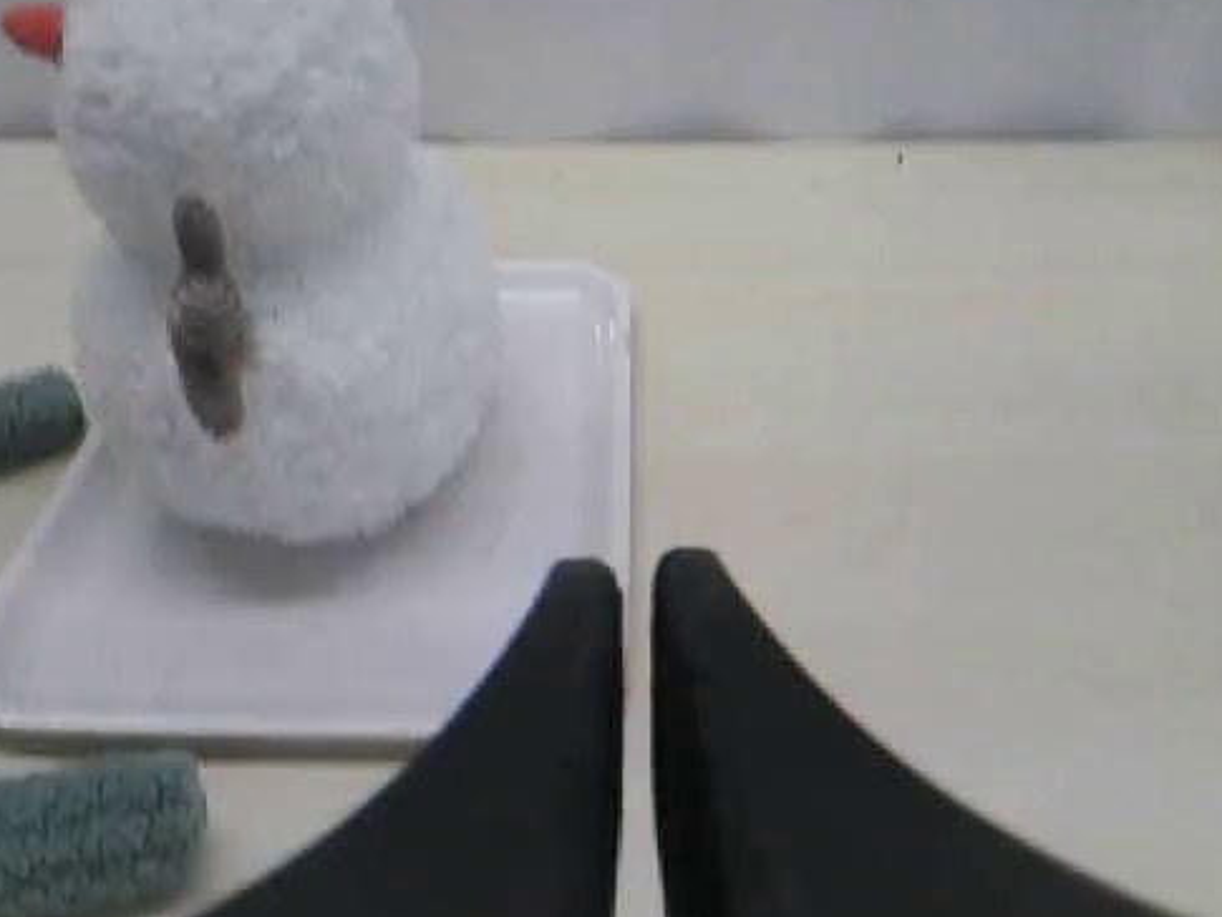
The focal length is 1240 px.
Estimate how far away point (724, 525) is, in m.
0.422
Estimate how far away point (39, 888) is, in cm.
29.7
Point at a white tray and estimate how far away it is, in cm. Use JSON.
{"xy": [139, 626], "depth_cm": 38.2}
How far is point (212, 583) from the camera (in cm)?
39.8
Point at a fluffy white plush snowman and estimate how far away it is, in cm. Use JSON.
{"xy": [291, 303], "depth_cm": 33.9}
